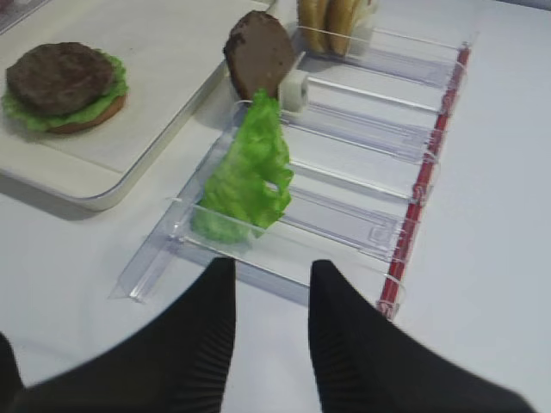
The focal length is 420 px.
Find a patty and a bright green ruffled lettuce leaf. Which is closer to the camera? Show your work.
Patty: pixel (56, 79), depth ≈ 38.6 cm
Bright green ruffled lettuce leaf: pixel (247, 187), depth ≈ 29.6 cm
Comparison: 29.6 < 38.6
Closer: bright green ruffled lettuce leaf
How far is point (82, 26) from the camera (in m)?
0.506
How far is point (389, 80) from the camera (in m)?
0.444
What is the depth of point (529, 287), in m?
0.303
